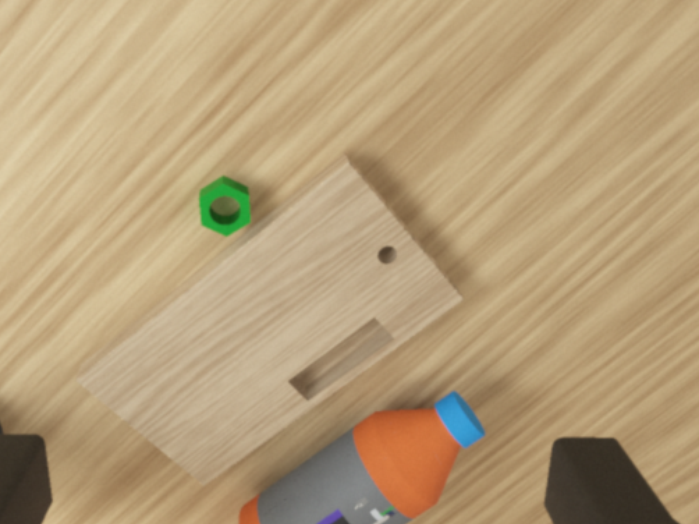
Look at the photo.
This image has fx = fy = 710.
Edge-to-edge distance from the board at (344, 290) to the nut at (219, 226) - 7 millimetres
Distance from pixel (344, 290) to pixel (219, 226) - 77 millimetres
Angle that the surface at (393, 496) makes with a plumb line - 76°
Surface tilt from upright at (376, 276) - 90°
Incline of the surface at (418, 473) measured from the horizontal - 34°
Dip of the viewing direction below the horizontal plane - 63°
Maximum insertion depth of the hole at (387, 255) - 12 millimetres
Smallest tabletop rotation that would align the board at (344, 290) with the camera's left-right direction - 38°
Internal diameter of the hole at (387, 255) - 11 millimetres
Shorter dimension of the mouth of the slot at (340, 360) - 19 millimetres
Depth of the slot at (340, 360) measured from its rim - 15 millimetres
